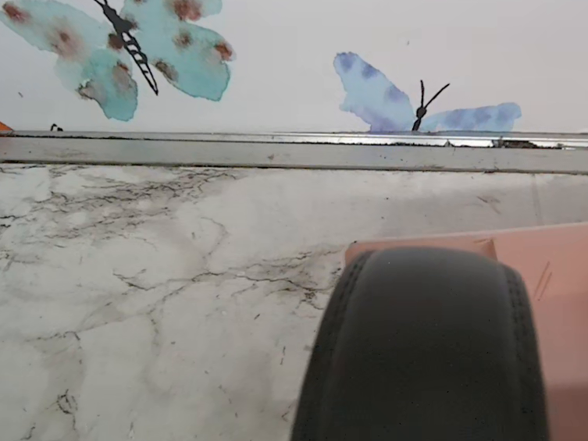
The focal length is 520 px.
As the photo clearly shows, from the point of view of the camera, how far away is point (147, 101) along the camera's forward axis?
41.0 cm

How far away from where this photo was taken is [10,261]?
359 millimetres

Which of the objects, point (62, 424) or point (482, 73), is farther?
point (482, 73)

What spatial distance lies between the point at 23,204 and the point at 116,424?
17.0 cm

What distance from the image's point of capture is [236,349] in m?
0.300

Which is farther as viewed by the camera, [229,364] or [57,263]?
[57,263]

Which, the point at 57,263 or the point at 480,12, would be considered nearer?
the point at 480,12

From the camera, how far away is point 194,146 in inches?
15.91

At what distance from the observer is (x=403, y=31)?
0.332m

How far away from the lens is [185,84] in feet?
1.289

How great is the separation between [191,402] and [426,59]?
0.801ft

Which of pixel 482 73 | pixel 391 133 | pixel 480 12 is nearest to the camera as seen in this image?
pixel 480 12

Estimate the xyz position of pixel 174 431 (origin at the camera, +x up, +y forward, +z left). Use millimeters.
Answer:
(-101, 280, 58)

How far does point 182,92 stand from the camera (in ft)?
1.306

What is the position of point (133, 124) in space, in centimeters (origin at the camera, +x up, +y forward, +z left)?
(6.8, 42.9, 11.7)

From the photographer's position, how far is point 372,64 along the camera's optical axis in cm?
35.4

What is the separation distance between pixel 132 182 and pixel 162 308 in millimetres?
101

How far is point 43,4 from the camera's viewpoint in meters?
0.364

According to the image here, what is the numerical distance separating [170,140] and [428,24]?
0.669 feet

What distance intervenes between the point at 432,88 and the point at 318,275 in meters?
0.149

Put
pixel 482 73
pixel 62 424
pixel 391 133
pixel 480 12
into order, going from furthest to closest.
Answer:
pixel 391 133
pixel 482 73
pixel 480 12
pixel 62 424

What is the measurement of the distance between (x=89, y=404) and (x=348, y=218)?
0.176m

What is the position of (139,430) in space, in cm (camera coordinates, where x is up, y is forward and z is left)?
(-10.1, 28.3, 7.5)
